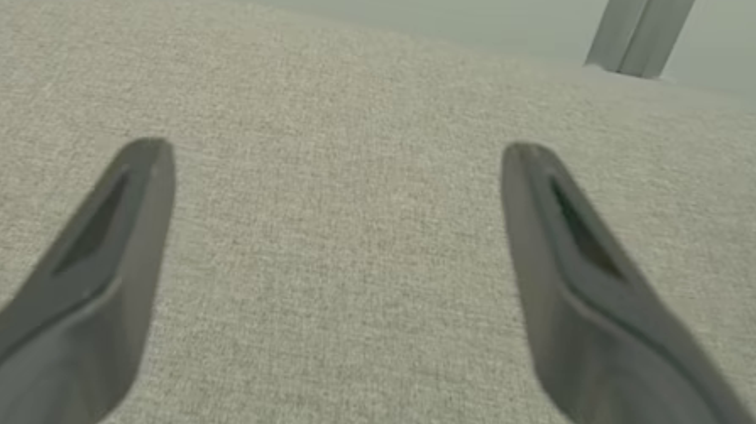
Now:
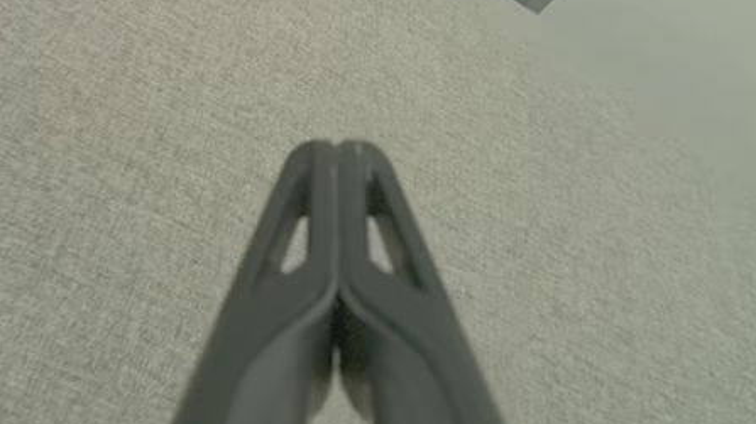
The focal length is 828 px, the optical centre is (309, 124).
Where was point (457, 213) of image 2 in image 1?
hidden
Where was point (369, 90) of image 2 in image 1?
[508, 239]
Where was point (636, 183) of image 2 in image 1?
out of view
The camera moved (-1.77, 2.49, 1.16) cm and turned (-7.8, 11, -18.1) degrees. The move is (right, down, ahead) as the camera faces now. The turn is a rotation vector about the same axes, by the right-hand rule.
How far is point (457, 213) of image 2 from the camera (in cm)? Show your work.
Same point in image 1: hidden, so can't triangulate
Depth ≈ 28.3 cm
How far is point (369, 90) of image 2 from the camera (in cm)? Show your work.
Same point in image 1: (508, 239)
Lens distortion: small
Corrected for the turn = (508, 239) rotated by (7.8, -11, 18.1) degrees = (320, 155)
Shift in y = 155 - 90 = 65 px
Pixels from centre = 155 - 124 = 31 px
Depth = (focal length · move down - pixels from centre · move ahead) / shift = (828 · 2.49 - 31 · 1.16) / 65 = (2061.72 - 35.96) / 65 = 2025.76 / 65 = 31.2 cm
